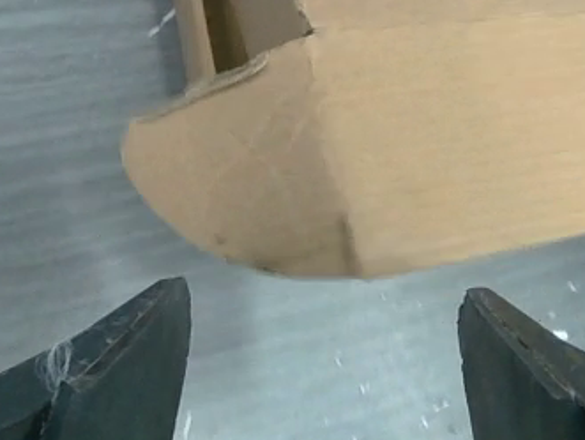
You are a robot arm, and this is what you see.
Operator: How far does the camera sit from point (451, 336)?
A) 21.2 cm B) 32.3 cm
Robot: B
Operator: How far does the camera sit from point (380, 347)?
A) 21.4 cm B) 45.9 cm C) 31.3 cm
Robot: C
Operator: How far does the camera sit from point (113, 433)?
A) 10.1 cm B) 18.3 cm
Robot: A
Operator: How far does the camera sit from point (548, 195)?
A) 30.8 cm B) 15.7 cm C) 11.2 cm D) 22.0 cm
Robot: B
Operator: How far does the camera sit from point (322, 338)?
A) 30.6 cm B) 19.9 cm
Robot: A
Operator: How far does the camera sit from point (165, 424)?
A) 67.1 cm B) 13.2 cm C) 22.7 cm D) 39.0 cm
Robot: B
